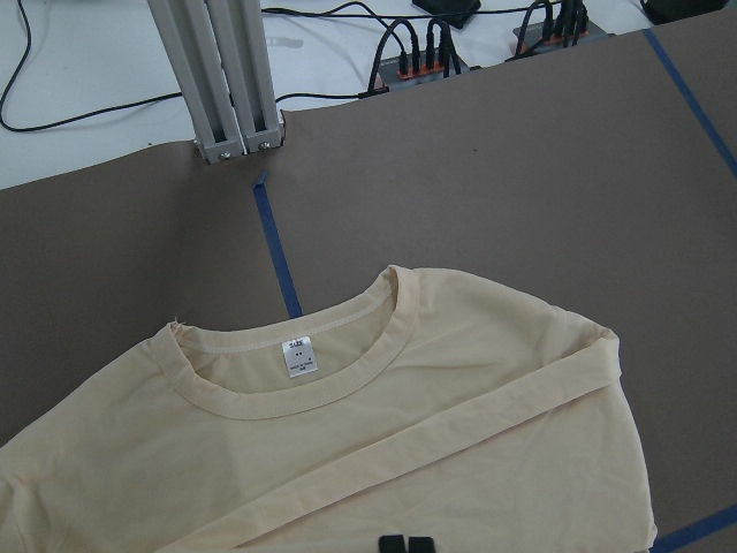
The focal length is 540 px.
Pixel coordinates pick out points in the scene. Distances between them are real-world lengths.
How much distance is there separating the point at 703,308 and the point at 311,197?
31.9 cm

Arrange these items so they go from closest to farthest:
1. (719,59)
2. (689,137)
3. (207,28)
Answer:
(207,28) → (689,137) → (719,59)

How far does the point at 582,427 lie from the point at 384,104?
12.06 inches

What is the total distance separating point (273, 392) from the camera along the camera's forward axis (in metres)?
0.373

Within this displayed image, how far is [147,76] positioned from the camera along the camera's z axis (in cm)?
60.1

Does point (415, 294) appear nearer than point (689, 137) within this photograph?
Yes

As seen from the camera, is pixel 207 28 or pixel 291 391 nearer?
pixel 207 28

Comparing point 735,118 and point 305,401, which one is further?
point 735,118

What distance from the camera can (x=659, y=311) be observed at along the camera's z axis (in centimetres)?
41.3

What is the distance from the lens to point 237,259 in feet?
1.349

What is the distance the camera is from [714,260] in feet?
1.414

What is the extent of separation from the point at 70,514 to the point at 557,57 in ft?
1.759

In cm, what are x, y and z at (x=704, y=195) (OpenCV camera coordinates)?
(28.4, -7.2, 45.3)

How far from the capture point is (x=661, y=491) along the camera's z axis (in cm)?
36.5

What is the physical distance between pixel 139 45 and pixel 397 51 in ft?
0.976

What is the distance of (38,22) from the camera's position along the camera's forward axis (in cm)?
62.2

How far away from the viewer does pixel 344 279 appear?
1.345 ft

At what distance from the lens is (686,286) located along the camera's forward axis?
0.421 meters

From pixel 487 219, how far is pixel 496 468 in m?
0.191

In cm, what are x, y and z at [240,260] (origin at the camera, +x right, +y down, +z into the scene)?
(-9.9, -1.4, 41.1)

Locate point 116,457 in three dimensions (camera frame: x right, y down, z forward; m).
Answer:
(-0.166, 0.117, 0.351)

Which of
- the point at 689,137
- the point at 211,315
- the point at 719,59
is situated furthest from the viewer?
the point at 719,59

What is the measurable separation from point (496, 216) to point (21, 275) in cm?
36.8
